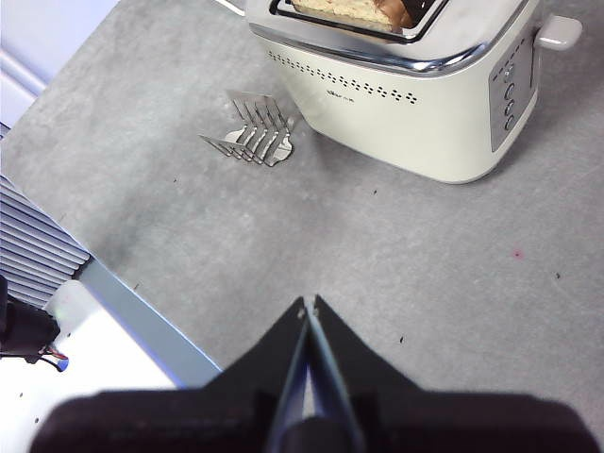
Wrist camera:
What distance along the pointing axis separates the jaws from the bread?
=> about 25.6 cm
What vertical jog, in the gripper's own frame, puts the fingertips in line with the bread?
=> up by 10.4 cm
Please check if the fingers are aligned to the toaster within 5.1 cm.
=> no
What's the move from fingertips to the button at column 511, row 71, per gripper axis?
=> right by 15.5 cm / up by 6.3 cm / forward by 24.6 cm
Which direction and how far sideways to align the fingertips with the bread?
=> right by 5.9 cm
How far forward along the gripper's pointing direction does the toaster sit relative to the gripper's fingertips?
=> about 23.0 cm
